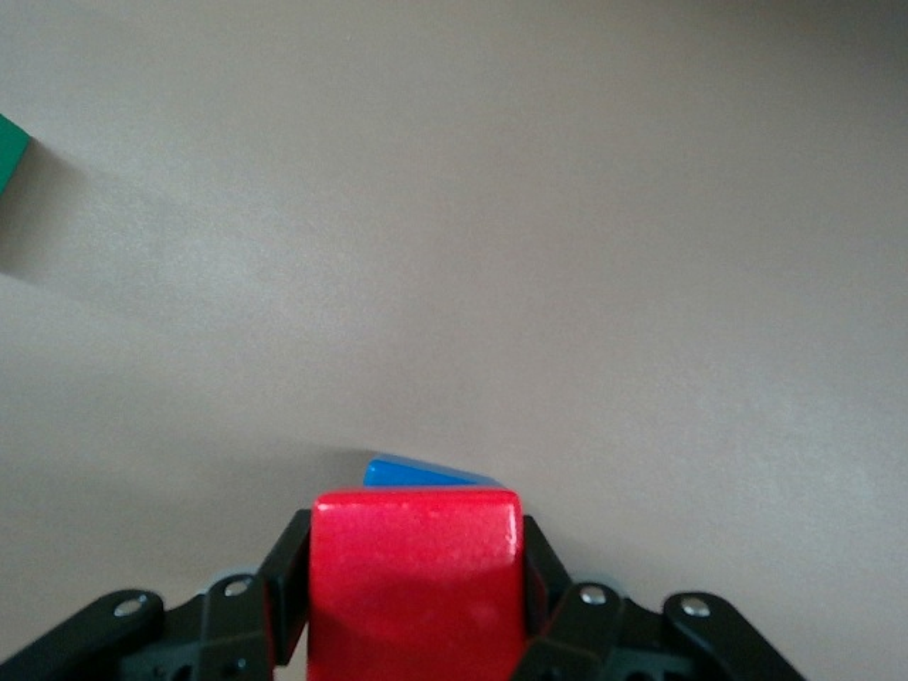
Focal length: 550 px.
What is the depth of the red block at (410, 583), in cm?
12.7
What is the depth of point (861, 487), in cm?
24.1
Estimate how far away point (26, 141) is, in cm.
22.7
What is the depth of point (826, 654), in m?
0.230
